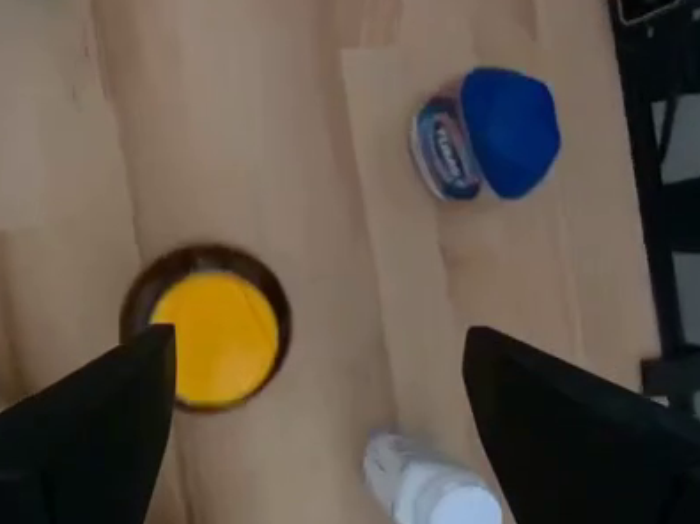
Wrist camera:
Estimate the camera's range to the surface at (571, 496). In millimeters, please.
81 millimeters.

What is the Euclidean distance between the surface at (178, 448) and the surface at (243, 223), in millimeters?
138 millimeters.

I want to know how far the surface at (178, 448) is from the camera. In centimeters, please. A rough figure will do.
33 centimeters.

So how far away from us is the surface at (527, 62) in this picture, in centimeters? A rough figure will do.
40 centimeters.

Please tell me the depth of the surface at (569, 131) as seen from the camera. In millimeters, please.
406 millimeters.

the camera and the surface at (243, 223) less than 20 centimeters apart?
Nope.

